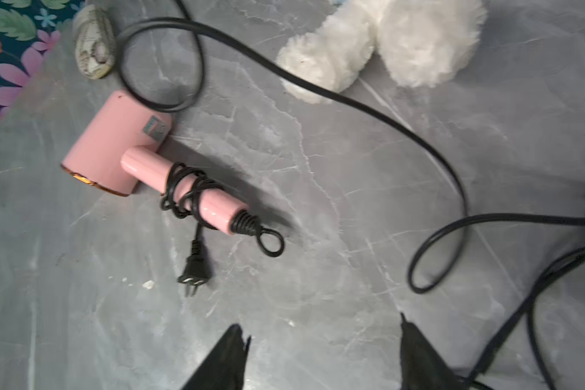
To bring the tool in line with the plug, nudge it left.
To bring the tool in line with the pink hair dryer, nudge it left.
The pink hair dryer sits 330 millimetres from the camera.
